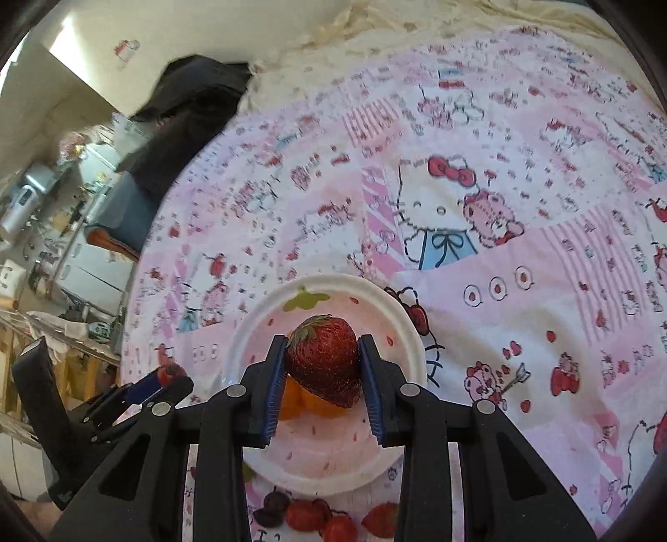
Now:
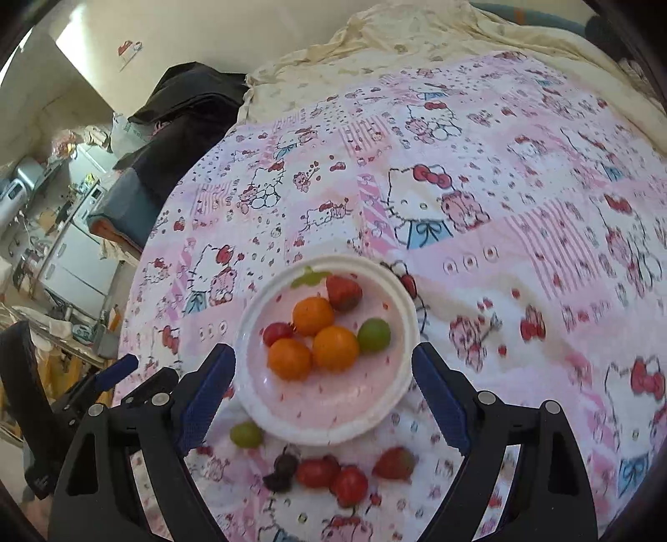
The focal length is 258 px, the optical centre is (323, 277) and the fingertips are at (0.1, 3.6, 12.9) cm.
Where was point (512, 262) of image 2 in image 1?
[550, 292]
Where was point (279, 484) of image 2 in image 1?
[269, 520]
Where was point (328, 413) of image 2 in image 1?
[320, 459]
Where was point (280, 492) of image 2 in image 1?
[270, 527]
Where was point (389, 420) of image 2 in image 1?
[384, 476]
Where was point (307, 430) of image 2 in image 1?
[295, 475]
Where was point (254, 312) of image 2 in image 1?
[244, 338]
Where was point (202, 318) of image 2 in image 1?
[194, 338]
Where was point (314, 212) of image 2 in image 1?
[312, 216]
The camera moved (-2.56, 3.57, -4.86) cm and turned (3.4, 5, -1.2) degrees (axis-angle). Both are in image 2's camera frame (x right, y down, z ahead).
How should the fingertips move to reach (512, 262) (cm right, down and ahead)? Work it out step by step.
Same point in image 1: (550, 292)
Lens distortion: too large to triangulate
Depth by eye: about 18.9 cm
Right of the camera: about 17.5 cm
Down from the camera: about -1.3 cm
From the fingertips = (right, down, depth) - fingertips = (17.5, -1.3, 18.9) - (0.1, 3.6, 12.9) = (17.4, -4.9, 6.0) cm
Would the fingertips close on that exact spot? no
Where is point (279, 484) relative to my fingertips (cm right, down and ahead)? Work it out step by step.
Same point in image 1: (269, 520)
Lens distortion: too large to triangulate
Depth by eye: about 18.1 cm
Right of the camera: about -4.0 cm
Down from the camera: about 19.5 cm
From the fingertips = (right, down, depth) - fingertips = (-4.0, 19.5, 18.1) - (0.1, 3.6, 12.9) = (-4.1, 15.9, 5.2) cm
Would the fingertips close on that exact spot? no
